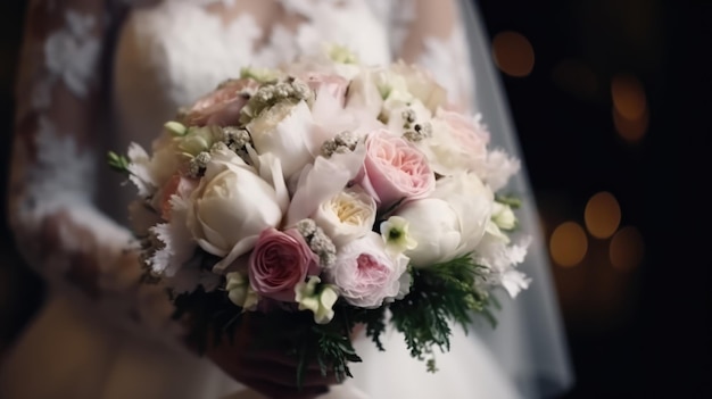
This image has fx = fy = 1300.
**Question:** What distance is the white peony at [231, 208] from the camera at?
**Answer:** 33.7in.

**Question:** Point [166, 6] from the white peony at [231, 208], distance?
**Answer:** 17.7in.

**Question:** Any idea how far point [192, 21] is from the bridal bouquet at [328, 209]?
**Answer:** 17.5in.

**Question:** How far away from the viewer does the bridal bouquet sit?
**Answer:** 33.9in.

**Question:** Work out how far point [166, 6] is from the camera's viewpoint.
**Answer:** 49.2in.

